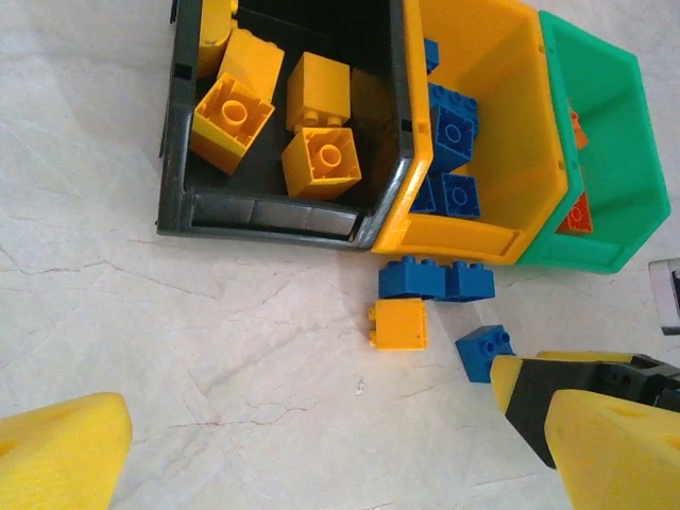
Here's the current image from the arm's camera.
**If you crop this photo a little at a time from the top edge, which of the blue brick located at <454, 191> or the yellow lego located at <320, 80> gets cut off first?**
The yellow lego

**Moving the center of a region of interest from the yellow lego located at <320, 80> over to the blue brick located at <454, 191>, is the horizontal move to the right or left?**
Right

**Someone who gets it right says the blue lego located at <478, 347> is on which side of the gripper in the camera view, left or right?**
Right

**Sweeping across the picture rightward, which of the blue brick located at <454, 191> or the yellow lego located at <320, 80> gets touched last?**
The blue brick

